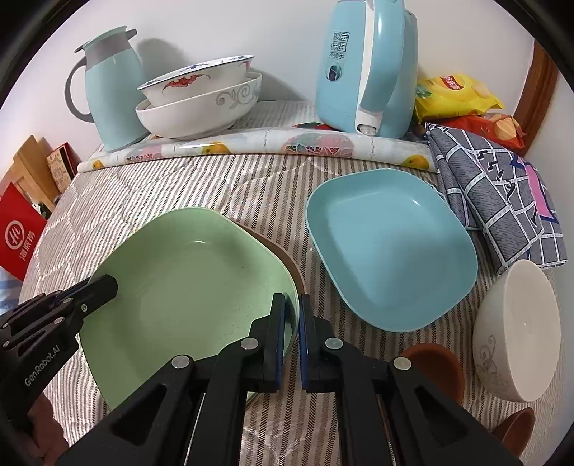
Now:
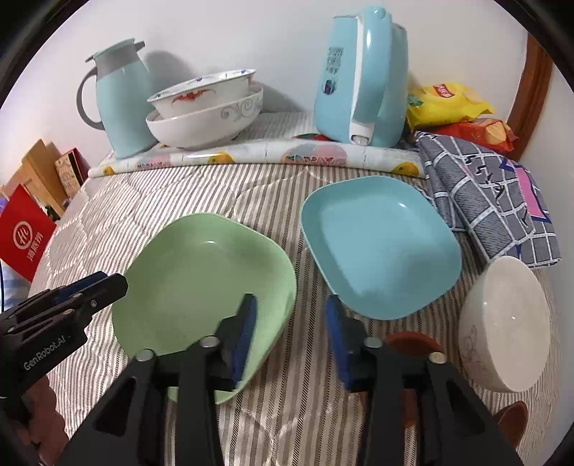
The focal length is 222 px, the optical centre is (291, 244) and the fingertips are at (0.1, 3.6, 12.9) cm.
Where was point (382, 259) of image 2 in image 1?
[395, 261]
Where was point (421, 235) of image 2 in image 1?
[434, 234]
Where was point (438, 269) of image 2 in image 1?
[453, 272]
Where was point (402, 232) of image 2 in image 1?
[415, 231]
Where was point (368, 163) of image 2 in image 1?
[376, 155]
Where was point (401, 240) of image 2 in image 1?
[415, 240]
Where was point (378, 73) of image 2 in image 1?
[389, 59]
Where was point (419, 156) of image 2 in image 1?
[429, 148]
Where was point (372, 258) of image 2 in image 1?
[384, 259]
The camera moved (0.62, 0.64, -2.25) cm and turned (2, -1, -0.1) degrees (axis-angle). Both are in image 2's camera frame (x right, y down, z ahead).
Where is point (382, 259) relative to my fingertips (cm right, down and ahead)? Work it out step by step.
Same point in image 1: (395, 261)
Lens distortion: too large to triangulate
Estimated depth ≈ 19.0 cm
Right of the camera ≈ 8.3 cm
Down from the camera ≈ 1.4 cm
Offset = (right, down, depth) − fingertips = (8.3, 1.4, 19.0) − (0.1, 3.6, 12.9) = (8.2, -2.2, 6.1) cm
Would closing now pinch that exact spot? no
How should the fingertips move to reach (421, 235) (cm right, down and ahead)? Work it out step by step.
Same point in image 1: (434, 234)
Lens distortion: too large to triangulate
Estimated depth ≈ 19.8 cm
Right of the camera ≈ 13.2 cm
Down from the camera ≈ -1.0 cm
Offset = (right, down, depth) − fingertips = (13.2, -1.0, 19.8) − (0.1, 3.6, 12.9) = (13.1, -4.6, 6.9) cm
Would closing now pinch that exact spot? no
